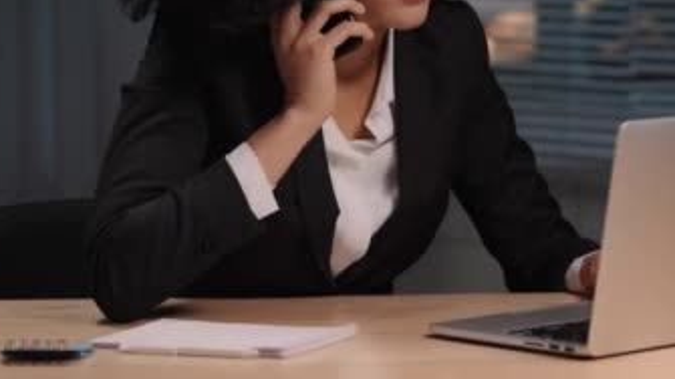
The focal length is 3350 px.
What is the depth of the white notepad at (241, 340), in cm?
336.2
